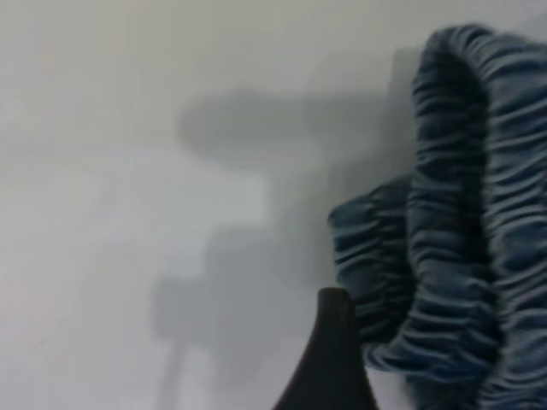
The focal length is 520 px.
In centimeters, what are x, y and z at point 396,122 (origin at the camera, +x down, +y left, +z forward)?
(-3.7, -4.8, 21.8)

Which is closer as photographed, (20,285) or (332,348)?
(332,348)

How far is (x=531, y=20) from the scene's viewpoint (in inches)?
8.62

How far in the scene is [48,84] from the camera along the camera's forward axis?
0.710 ft

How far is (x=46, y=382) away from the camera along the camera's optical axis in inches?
8.43

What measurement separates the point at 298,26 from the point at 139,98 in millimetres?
72

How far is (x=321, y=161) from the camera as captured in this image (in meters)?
0.217

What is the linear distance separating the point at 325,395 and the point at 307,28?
0.171 meters

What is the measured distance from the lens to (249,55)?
0.217 m

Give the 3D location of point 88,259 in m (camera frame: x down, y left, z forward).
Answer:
(0.020, 0.078, 0.215)

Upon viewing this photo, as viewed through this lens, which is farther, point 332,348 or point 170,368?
point 170,368

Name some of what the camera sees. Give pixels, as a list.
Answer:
- waistband (478, 214)

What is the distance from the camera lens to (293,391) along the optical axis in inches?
3.37

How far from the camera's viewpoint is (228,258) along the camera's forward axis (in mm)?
216

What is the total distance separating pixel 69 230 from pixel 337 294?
0.136 meters

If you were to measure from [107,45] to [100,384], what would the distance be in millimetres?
139

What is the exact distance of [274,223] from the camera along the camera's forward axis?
0.709 feet
